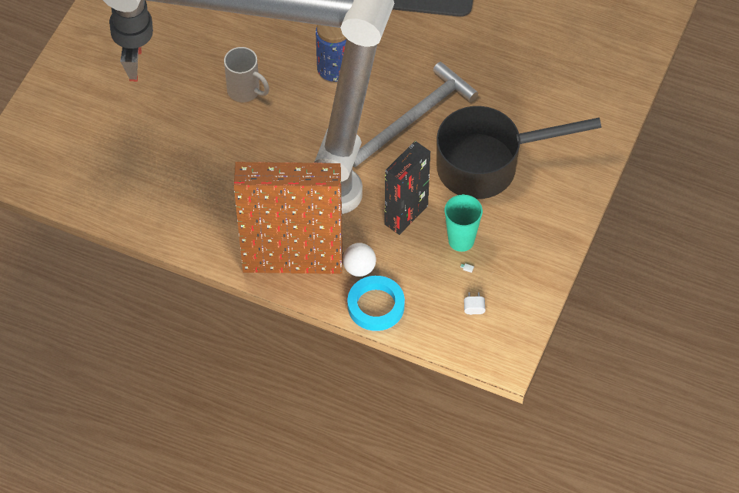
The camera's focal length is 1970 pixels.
The mug at (x=243, y=75) is approximately 0.07 m in width.
The real-world width of the cup at (x=463, y=221) is close to 0.06 m.
Measured end to end, the mug at (x=243, y=75) is approximately 0.11 m.
The breadth of the roll of tape is about 0.11 m.
The segment joining the roll of tape at (x=372, y=285) and the mug at (x=243, y=75) has a length of 0.54 m.
A ruler laid along the cup at (x=463, y=221) would read about 0.12 m.
